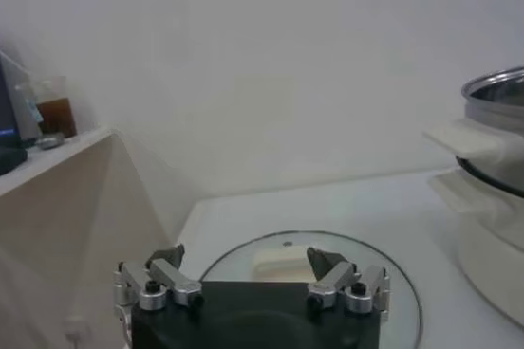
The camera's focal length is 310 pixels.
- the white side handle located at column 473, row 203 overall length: 83 mm
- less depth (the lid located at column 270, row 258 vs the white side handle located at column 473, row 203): the white side handle
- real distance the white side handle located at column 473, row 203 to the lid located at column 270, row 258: 217 mm
